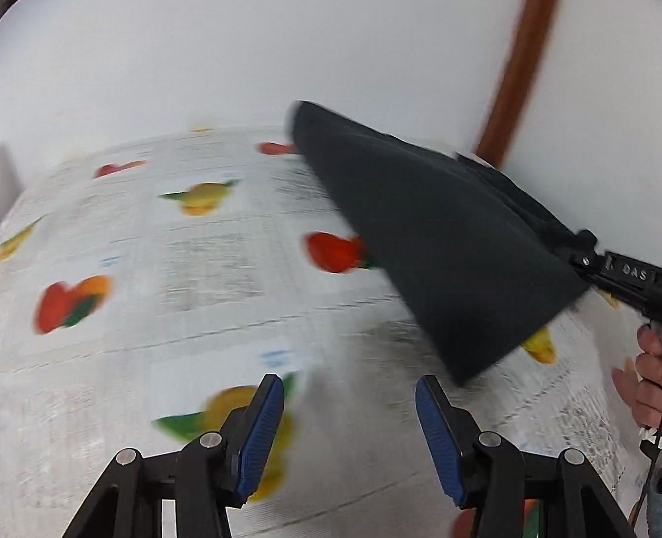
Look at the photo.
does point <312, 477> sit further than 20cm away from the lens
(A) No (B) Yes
A
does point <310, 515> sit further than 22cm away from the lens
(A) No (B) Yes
A
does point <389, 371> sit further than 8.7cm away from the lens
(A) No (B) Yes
B
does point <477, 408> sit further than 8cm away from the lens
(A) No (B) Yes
B
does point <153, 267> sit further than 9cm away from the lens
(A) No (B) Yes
B
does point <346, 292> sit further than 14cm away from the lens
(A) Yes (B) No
A
